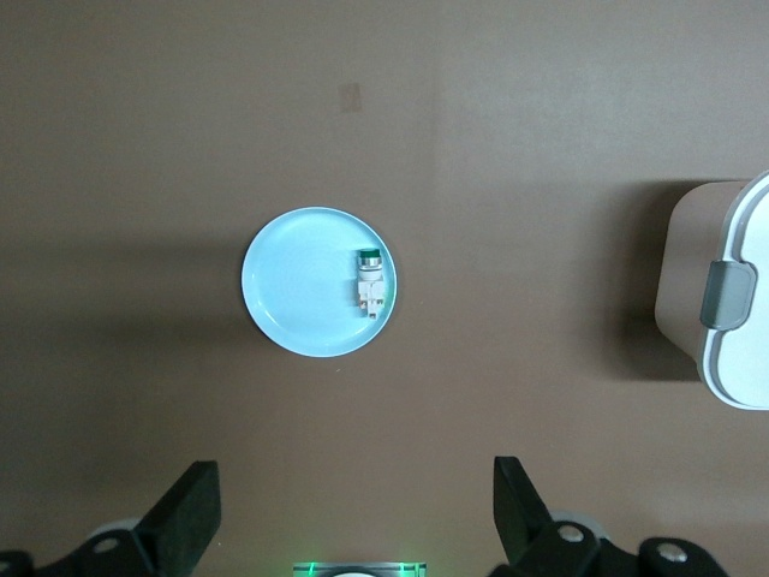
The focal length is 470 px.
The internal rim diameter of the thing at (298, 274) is 17.4 cm.
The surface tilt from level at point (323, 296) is 1 degree.
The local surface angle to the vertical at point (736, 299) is 88 degrees.
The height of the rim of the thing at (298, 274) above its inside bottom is 1.2 cm.
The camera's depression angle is 76 degrees.
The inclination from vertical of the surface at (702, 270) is 17 degrees.
